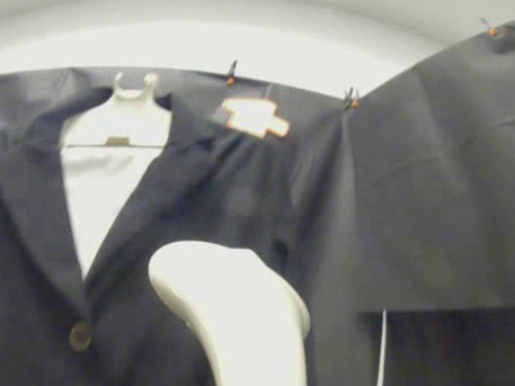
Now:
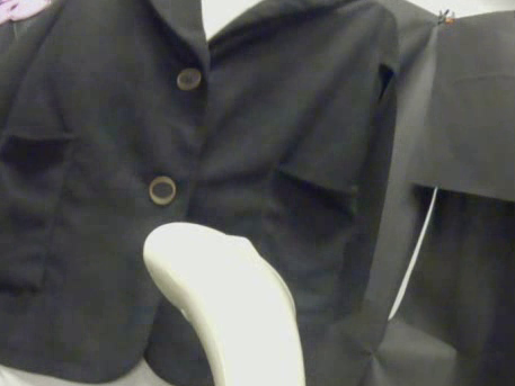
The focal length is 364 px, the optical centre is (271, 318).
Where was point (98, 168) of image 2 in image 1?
out of view
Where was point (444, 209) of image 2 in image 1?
[397, 327]
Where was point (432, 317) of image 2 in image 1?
out of view
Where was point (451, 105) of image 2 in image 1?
[373, 212]
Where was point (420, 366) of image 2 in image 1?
out of view
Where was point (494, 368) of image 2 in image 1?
out of view
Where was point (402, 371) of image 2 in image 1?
out of view
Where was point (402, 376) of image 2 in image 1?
out of view
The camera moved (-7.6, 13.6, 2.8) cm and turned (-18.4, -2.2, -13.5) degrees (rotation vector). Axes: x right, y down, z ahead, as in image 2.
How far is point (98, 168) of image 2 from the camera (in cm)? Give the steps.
Same point in image 1: out of view, so can't triangulate
Depth ≈ 26.0 cm
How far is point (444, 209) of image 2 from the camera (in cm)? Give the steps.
Same point in image 1: (397, 327)
Lens distortion: too large to triangulate
Depth ≈ 82.0 cm
